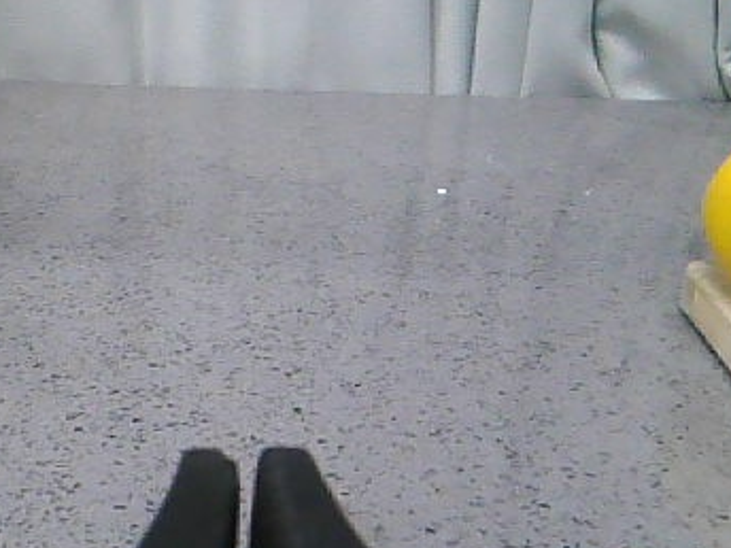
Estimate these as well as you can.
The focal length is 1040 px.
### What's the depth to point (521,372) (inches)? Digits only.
14.0

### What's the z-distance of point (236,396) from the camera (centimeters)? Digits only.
32.7

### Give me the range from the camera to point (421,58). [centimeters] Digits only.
70.1

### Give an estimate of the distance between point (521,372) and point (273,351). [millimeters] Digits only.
82

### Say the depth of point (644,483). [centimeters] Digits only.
30.2

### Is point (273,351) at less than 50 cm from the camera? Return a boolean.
true

